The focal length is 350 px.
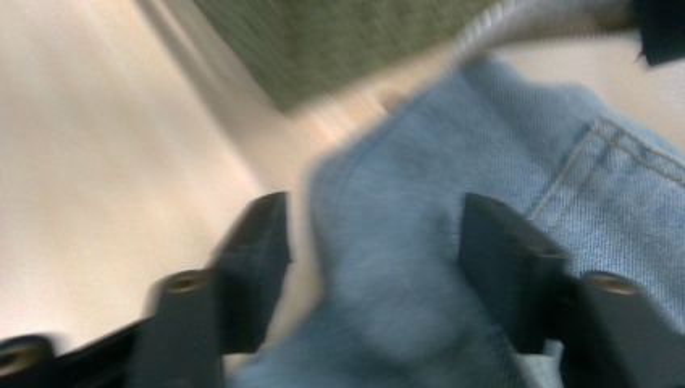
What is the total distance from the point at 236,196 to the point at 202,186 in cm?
1.8

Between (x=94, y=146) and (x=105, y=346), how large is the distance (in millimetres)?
155

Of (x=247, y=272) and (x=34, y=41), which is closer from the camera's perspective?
(x=247, y=272)

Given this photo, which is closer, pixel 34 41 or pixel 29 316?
pixel 29 316

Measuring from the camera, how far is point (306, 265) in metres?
0.164

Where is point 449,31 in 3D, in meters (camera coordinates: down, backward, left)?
(-0.107, -0.230, -0.071)

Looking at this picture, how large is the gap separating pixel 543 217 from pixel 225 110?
6.93 inches

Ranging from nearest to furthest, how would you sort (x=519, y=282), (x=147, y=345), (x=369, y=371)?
1. (x=147, y=345)
2. (x=519, y=282)
3. (x=369, y=371)

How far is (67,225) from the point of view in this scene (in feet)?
0.529

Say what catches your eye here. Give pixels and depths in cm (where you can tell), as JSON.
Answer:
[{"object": "bare table", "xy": [105, 146], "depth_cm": 18.1}, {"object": "basket", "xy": [338, 41]}]

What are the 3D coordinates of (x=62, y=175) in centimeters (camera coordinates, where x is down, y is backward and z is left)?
(-0.9, -17.1, 13.8)

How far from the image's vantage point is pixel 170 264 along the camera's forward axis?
0.158 metres

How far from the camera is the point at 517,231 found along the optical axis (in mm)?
85

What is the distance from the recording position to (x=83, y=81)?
0.644 ft

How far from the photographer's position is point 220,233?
0.164 m

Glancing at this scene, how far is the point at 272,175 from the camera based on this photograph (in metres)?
0.182

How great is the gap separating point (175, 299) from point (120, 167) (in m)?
0.142

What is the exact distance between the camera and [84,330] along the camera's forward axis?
0.472ft
